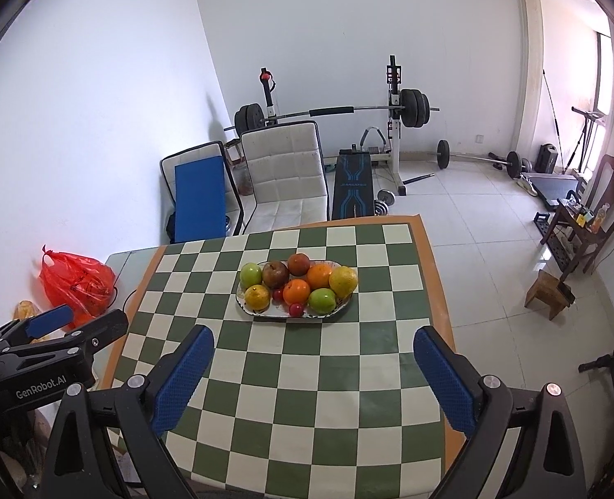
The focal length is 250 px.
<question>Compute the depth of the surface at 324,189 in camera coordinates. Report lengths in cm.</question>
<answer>131.2 centimetres or so.</answer>
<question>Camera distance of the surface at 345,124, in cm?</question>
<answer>Roughly 209.9 centimetres.</answer>
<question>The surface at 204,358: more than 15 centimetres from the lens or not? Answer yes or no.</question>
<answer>no</answer>
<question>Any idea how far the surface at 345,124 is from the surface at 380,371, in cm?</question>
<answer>Straight line: 217.2 centimetres.</answer>
